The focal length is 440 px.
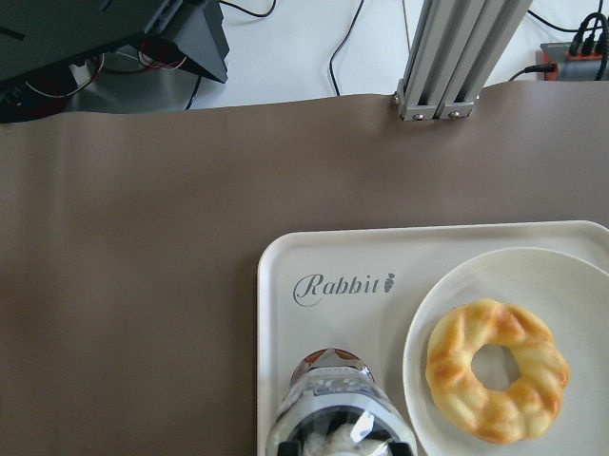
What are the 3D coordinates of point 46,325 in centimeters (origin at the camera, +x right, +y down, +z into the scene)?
(-22.8, 8.7, 38.5)

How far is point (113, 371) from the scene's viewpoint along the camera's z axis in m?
0.371

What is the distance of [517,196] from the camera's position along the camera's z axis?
15.28 inches

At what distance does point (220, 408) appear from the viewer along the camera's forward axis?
14.11 inches

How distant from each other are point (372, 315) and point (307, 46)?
0.370m

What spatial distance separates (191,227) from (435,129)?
24.2 centimetres

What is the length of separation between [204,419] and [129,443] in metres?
0.063

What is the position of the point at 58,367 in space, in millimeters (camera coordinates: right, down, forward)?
(-211, 120, 375)

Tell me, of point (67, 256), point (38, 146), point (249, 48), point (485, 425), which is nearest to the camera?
point (485, 425)

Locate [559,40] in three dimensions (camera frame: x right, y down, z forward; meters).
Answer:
(0.311, -0.228, 0.536)

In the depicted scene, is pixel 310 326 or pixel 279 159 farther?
pixel 279 159

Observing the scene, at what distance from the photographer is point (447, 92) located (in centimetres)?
37.4

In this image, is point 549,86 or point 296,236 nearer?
point 296,236

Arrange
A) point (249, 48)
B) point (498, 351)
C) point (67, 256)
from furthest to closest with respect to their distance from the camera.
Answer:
point (249, 48)
point (67, 256)
point (498, 351)

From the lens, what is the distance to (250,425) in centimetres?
35.4

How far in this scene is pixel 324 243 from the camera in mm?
387

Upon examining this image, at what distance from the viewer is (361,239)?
38.5 centimetres

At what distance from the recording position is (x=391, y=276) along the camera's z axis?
0.376m

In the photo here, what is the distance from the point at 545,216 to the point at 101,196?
40.2 centimetres

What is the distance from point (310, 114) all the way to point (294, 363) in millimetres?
229

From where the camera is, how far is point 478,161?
1.310 ft

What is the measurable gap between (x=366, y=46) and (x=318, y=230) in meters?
0.296

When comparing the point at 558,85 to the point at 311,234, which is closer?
the point at 311,234
